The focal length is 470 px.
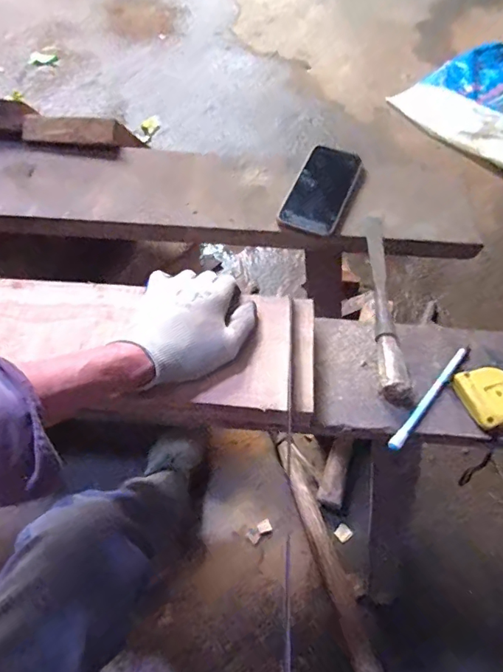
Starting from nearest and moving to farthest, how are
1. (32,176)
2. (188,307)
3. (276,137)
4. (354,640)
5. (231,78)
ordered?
(188,307) → (32,176) → (354,640) → (276,137) → (231,78)

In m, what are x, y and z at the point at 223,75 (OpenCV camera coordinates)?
(-0.104, -0.948, 1.729)

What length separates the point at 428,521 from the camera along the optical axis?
0.826 metres

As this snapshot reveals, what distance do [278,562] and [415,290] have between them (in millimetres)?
715

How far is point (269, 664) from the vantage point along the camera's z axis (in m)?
0.741

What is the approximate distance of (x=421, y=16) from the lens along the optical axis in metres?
1.912

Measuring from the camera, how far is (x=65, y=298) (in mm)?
506

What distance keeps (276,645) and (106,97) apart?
1.699m

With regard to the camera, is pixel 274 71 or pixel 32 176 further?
pixel 274 71

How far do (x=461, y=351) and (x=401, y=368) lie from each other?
0.082m

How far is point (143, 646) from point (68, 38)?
6.775 ft

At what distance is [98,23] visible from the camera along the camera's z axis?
190.1 centimetres

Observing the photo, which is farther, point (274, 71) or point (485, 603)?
point (274, 71)

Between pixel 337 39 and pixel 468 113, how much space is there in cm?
72.4

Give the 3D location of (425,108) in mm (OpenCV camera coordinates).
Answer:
(547, -712, 1488)

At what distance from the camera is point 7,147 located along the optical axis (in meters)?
0.690

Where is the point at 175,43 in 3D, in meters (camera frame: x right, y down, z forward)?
(-0.290, -1.120, 1.820)

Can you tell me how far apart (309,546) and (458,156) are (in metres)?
1.182

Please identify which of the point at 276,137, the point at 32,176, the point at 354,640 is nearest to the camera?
the point at 32,176

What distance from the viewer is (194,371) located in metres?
0.434

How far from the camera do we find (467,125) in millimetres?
1426

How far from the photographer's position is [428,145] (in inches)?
56.13

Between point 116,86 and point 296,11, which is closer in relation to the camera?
point 116,86
